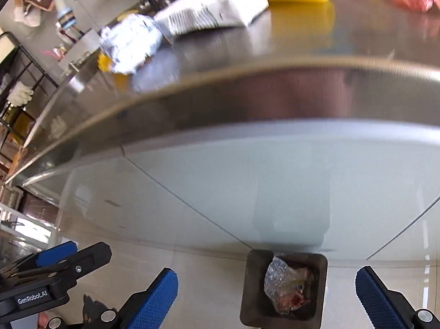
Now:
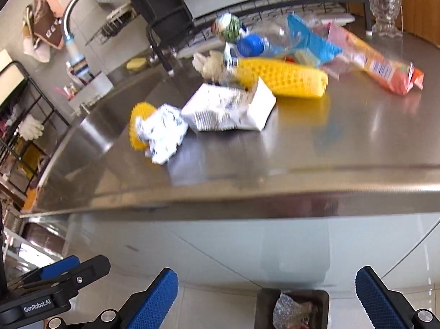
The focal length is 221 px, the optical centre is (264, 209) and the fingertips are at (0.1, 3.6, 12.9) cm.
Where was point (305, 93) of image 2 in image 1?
out of view
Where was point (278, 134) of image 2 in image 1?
[270, 39]
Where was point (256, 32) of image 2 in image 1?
out of view
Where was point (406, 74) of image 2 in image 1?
out of view
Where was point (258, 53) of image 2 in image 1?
out of view
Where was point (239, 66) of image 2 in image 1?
out of view
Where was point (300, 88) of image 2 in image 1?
out of view
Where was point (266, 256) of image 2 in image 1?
[259, 214]
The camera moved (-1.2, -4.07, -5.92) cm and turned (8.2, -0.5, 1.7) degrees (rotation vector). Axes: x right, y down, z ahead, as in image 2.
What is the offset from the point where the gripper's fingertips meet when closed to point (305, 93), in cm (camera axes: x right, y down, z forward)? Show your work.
Match in image 1: out of view, so can't triangulate
Estimated depth: about 18.8 cm
Right of the camera: about 3.9 cm
Down from the camera: about -11.1 cm
From the fingertips = (right, down, depth) - fingertips = (3.9, -11.1, 18.8) - (0.1, 3.6, 12.9) = (3.8, -14.7, 5.9) cm
Between the fingers? no
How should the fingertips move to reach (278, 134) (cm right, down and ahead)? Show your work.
Match in image 1: (270, 39)
Lens distortion: too large to triangulate
Estimated depth: about 18.3 cm
Right of the camera: about 1.2 cm
Down from the camera: about -6.5 cm
From the fingertips = (right, down, depth) - fingertips = (1.2, -6.5, 18.3) - (0.1, 3.6, 12.9) = (1.1, -10.1, 5.4) cm
Between the fingers? no
